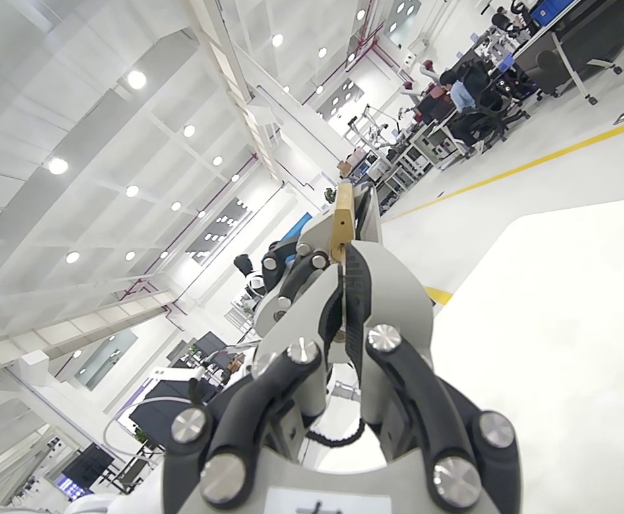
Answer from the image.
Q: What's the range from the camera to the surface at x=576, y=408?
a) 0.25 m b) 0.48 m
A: a
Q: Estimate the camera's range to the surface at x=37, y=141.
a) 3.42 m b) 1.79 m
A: a
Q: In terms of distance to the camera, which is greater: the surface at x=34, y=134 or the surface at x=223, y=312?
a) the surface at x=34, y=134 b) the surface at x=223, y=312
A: b
